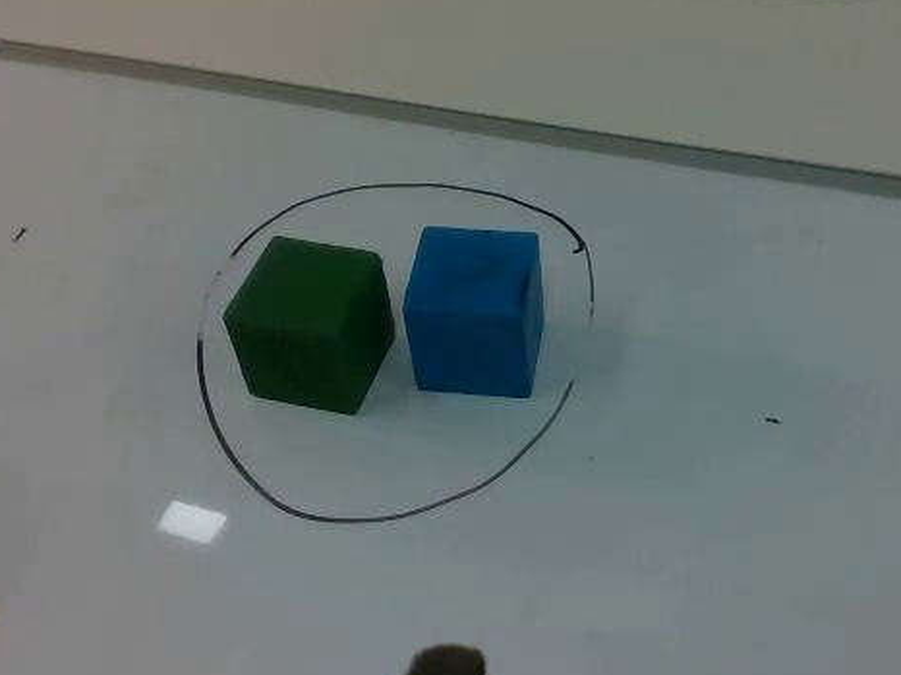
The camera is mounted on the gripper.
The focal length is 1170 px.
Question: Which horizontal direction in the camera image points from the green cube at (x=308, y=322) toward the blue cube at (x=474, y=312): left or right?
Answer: Right

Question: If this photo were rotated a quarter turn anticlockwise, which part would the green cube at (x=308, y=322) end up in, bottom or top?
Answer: Bottom

